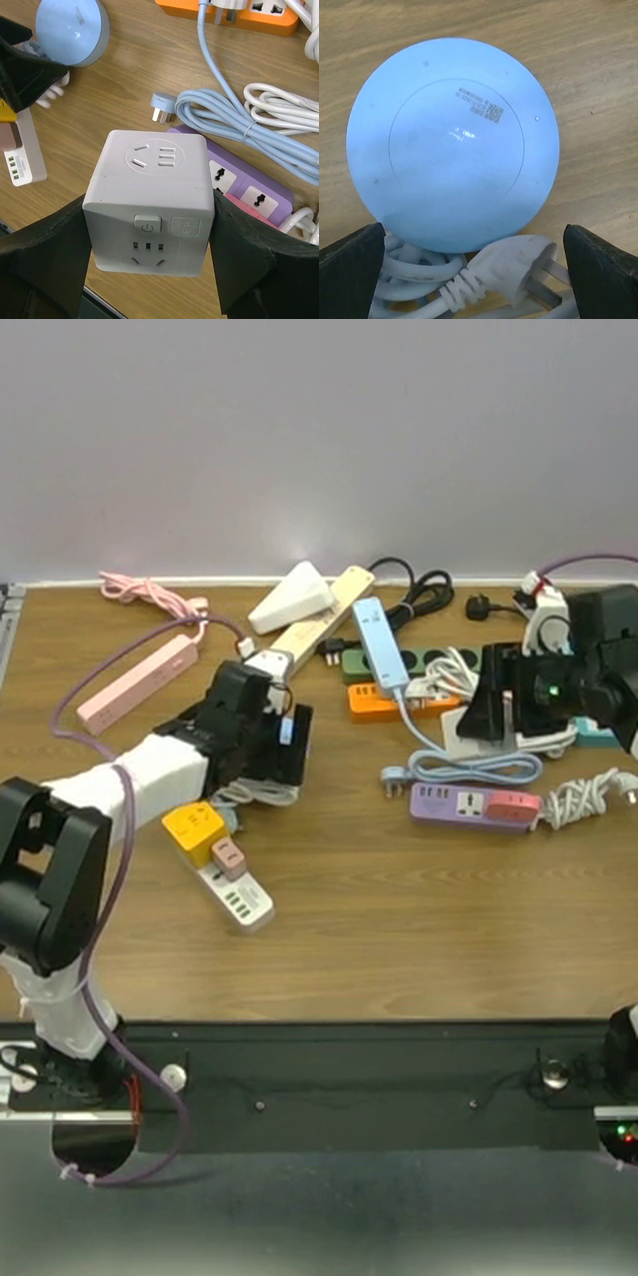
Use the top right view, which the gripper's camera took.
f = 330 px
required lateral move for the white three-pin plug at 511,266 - right
